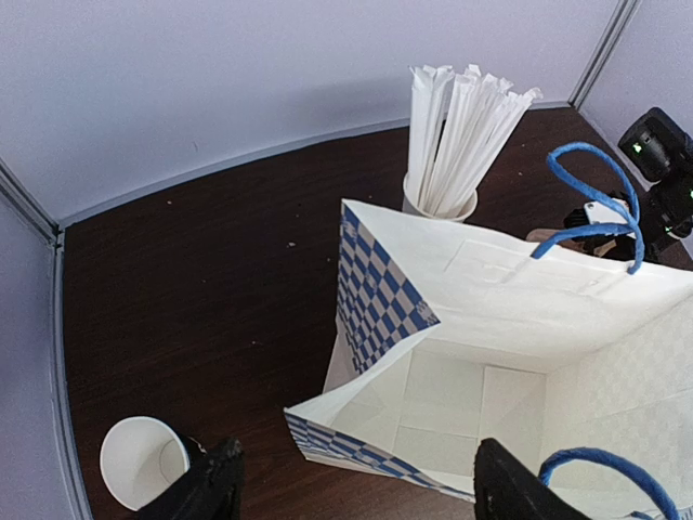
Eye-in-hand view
> If I'm looking through this camera, how far away is the point at [632, 150]? Reply in plain English.
Roughly 30.6 centimeters.
> Measure the straight-line distance from the point at [130, 310] to the point at [632, 150]. Reply in plain English.
roughly 64.5 centimeters
> What's the depth to the point at [198, 506]? Reply in plain English.
Roughly 6.2 centimeters from the viewpoint.
> What's the distance to the point at [130, 310] from the camera position? Reply in plain English.
The camera is 42.1 centimeters from the point at [130, 310].
> Find the depth of the point at [489, 407]. Reply in plain English.
Somewhere near 39.6 centimeters.
> Give me the range from the camera to the point at [300, 471]. Reply in plain English.
That's 35.1 centimeters.
> Camera distance of the point at [577, 280]? Reply in plain English.
That's 20.2 centimeters.
